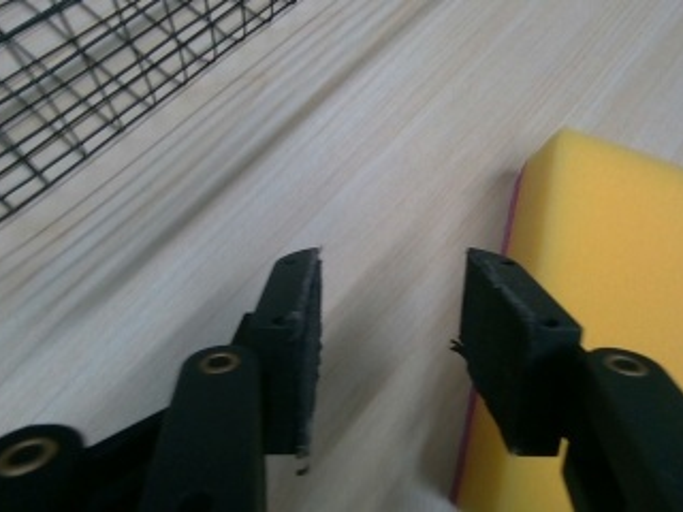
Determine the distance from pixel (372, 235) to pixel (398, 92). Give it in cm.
Best guess: 5.7 cm.
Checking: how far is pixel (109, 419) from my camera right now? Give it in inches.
About 4.8 in.
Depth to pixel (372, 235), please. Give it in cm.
Roughly 14.7 cm.
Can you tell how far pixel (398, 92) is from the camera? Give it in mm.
Maybe 166 mm.
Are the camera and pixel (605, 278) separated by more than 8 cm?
yes
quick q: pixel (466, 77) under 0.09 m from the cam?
no
